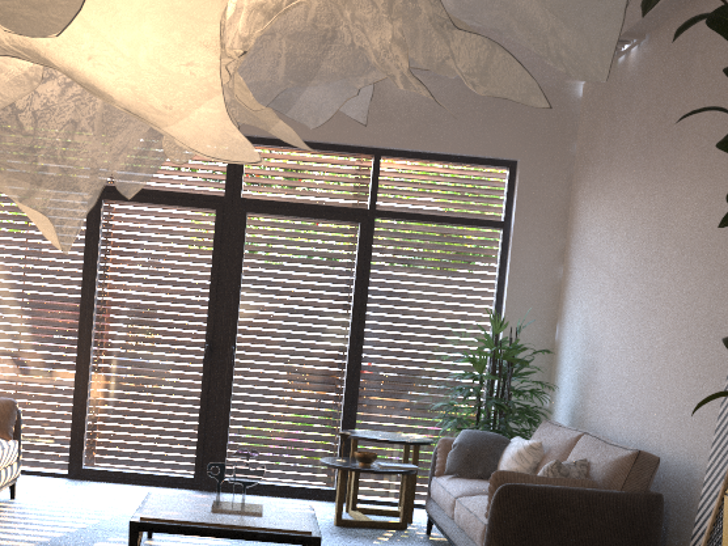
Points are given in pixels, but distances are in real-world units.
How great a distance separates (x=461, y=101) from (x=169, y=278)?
108 inches

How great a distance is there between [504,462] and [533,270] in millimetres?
2299

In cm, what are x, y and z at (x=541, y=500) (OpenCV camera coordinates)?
(94, 120, 613)

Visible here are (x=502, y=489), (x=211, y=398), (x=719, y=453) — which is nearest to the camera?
(x=719, y=453)

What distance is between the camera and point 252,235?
9.60 m

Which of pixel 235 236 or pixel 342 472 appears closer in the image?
pixel 342 472

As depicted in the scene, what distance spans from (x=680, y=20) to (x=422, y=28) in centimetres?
677

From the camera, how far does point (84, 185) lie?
1286 mm

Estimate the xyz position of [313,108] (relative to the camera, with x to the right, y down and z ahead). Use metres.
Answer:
(-0.07, -0.21, 1.51)

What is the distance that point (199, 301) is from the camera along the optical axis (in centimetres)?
953

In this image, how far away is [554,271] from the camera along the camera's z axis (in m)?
9.63

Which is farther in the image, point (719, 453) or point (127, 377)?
point (127, 377)

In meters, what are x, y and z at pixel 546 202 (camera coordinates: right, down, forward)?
(1.46, -0.56, 9.65)

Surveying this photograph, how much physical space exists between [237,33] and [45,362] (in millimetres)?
8605

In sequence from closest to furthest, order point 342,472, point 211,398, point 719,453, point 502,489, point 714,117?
point 719,453, point 502,489, point 714,117, point 342,472, point 211,398

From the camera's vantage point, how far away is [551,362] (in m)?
9.59

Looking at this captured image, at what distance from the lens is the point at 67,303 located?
9.45 meters

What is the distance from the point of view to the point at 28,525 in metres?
7.12

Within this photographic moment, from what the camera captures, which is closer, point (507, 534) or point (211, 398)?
point (507, 534)

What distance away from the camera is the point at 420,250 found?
971cm

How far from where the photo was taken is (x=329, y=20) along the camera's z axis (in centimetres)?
132

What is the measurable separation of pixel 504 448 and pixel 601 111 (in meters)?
2.75

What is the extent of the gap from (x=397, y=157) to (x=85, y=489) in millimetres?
3666
